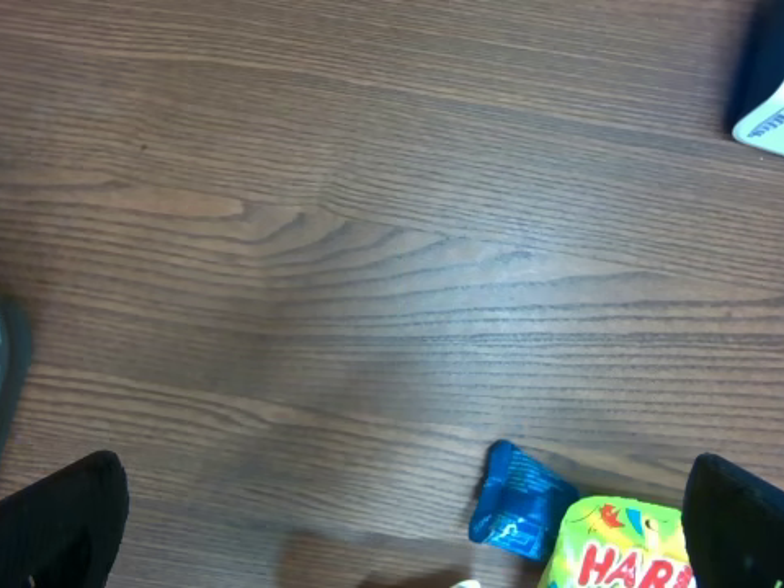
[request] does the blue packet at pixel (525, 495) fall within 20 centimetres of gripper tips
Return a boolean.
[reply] False
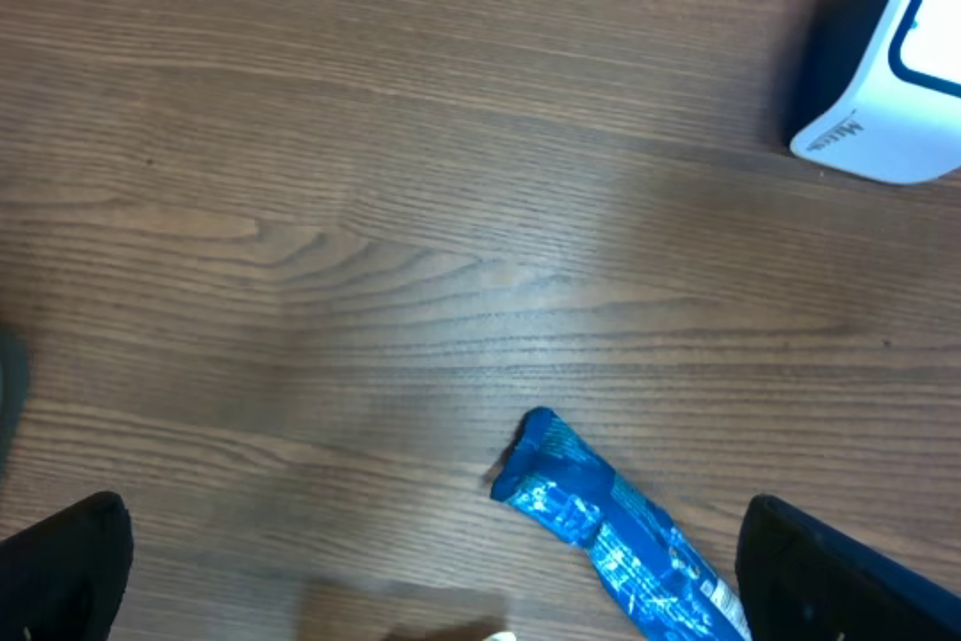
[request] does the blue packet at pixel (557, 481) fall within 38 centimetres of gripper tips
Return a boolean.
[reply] True
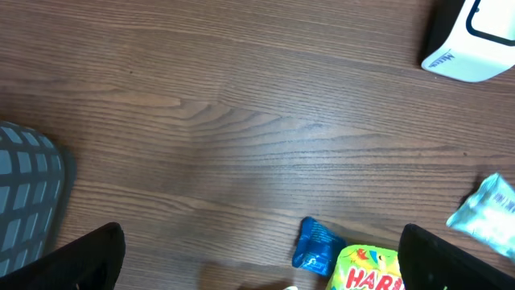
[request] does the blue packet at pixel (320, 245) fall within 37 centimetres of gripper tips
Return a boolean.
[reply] True
